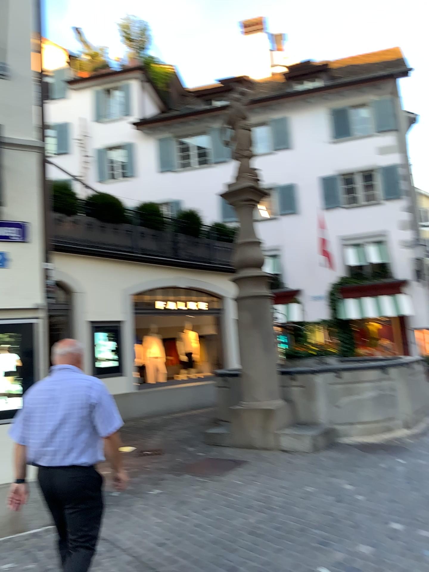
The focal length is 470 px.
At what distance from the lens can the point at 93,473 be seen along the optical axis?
110 inches

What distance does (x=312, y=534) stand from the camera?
367 cm

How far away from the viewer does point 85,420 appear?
278 centimetres

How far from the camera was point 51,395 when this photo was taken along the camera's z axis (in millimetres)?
2744

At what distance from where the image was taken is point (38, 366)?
469 cm

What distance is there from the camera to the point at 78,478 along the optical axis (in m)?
2.69

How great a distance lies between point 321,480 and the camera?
4.77 meters

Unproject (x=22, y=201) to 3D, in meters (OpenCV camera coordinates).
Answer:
(-1.90, -0.78, 4.72)

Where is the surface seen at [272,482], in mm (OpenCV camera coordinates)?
(599, 2055, 4805)

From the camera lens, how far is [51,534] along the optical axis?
158 inches

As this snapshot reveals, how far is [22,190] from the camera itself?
186 inches

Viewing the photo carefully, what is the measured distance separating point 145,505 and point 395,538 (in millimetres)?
2198

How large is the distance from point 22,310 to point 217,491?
2.58m

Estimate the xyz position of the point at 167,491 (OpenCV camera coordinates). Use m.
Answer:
(-0.46, 2.11, 4.72)
